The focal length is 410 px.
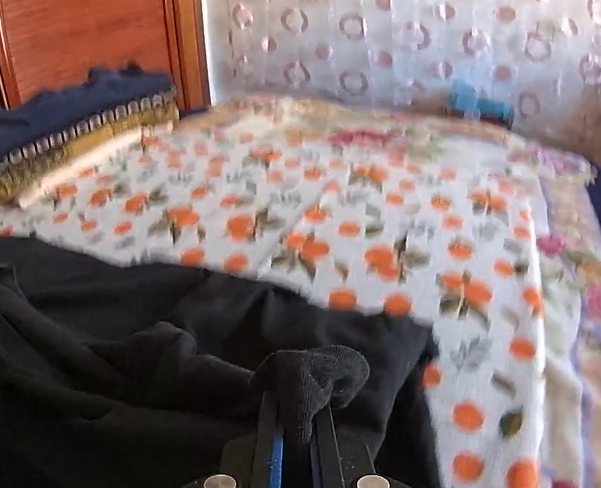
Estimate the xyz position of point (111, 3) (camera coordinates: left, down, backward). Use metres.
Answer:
(0.564, -0.767, -1.056)

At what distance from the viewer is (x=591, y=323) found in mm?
617

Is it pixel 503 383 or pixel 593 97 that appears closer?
pixel 503 383

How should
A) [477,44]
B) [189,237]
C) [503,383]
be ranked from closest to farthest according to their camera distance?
[503,383] → [189,237] → [477,44]

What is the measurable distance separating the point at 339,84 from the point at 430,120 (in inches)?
36.43

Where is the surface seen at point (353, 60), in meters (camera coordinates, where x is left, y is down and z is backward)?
(-0.285, -1.000, -2.125)

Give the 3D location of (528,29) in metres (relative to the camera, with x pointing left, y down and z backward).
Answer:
(-1.109, -1.105, -1.673)

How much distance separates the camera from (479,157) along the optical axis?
1187 mm

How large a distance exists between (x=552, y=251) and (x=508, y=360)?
698 millimetres

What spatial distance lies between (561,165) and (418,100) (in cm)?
104.7

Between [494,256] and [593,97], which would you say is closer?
[494,256]

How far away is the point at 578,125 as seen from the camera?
1770 millimetres

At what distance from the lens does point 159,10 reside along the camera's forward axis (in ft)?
4.134

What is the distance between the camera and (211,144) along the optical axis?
20.94 inches

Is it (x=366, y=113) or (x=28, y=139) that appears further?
(x=366, y=113)

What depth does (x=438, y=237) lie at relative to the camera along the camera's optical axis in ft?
1.134

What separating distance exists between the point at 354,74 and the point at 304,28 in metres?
0.379

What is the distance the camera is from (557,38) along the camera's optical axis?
1.619 metres

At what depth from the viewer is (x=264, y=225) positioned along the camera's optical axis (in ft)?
1.192

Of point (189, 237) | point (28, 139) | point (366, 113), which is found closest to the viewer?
point (189, 237)

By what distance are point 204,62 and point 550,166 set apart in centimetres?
201.4

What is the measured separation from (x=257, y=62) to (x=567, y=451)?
239.9 cm

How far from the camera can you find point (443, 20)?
1.840 m
